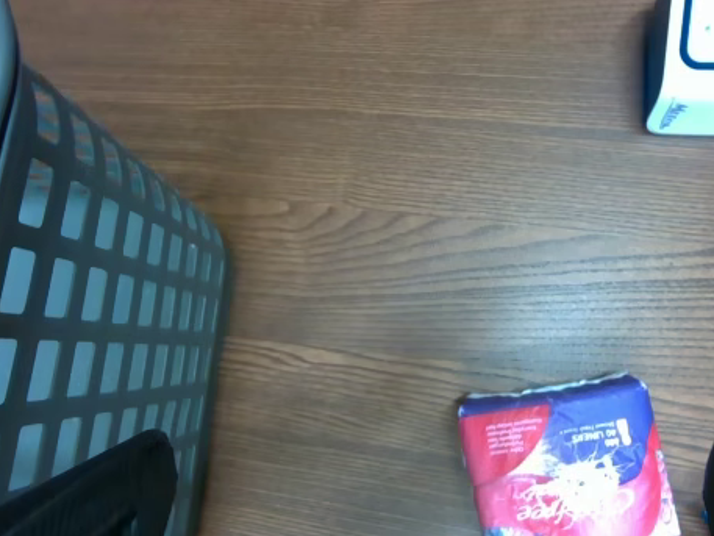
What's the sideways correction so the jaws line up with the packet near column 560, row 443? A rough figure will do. 9 centimeters right
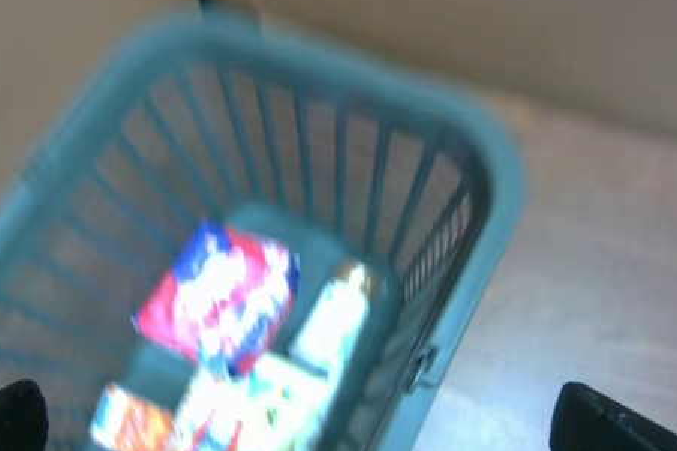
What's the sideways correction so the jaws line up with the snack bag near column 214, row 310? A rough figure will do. 7 centimeters left
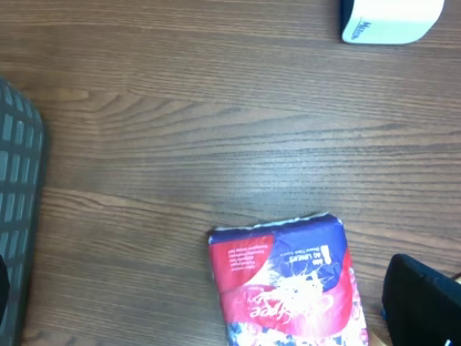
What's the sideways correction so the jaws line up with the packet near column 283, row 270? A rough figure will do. 9 centimeters right
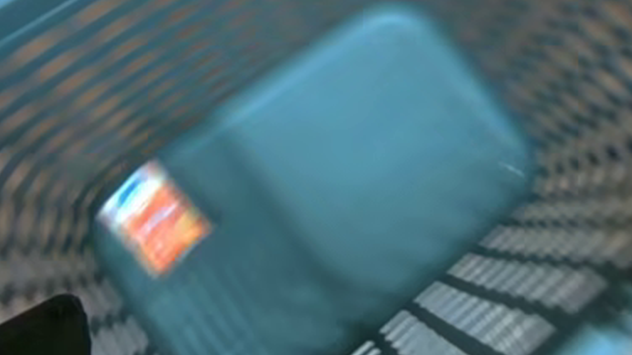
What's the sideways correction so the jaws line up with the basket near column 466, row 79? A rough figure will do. 9 centimeters right
